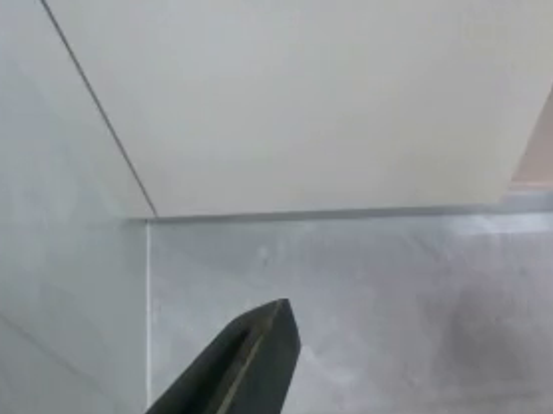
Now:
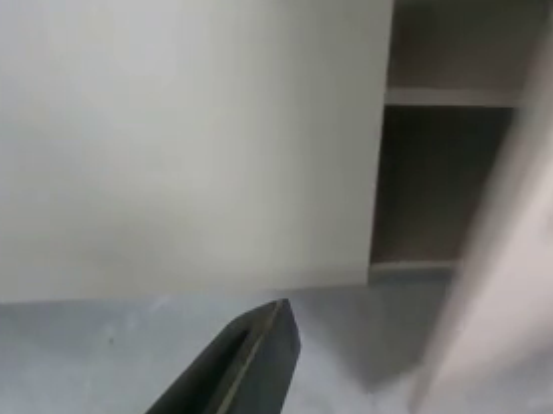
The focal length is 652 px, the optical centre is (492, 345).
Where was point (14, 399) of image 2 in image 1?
[187, 311]
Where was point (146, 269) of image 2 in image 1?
[329, 179]
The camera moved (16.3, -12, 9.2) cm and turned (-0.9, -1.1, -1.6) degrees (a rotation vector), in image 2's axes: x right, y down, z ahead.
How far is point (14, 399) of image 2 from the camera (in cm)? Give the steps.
In image 1: (187, 311)
Lens distortion: too large to triangulate
Estimated depth ≈ 69.0 cm
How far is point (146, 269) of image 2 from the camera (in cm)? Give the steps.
In image 1: (329, 179)
Lens distortion: small
Corrected for the turn = (329, 179) rotated by (0.9, 1.1, 1.6) degrees = (346, 165)
Parallax in x = 346 - 146 = 200 px
Pixels from centre = 346 - 492 = -146 px
Depth = (focal length × move right - pixels from centre × move ahead) / parallax = (652 × 16.3 - (-146) × 9.2) / 200 = (10627.6 - (-1343.2)) / 200 = 11970.8 / 200 = 59.9 cm
